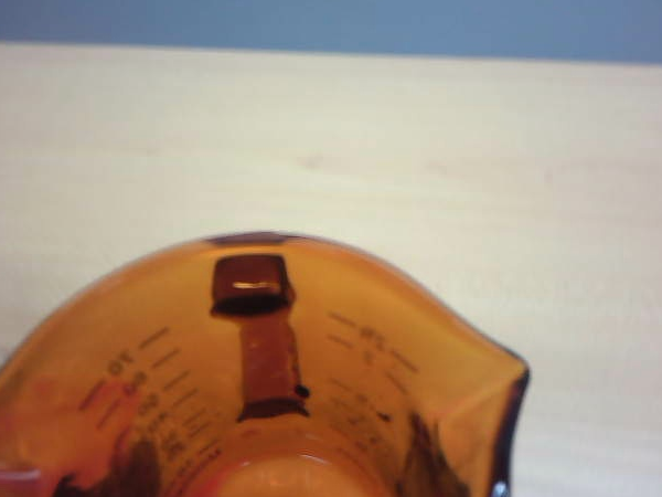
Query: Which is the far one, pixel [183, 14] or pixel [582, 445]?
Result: Pixel [183, 14]
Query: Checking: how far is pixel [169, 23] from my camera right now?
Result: About 46.0 centimeters
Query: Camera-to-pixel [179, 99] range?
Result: About 36.0 centimeters
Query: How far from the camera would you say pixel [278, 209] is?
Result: About 24.7 centimeters
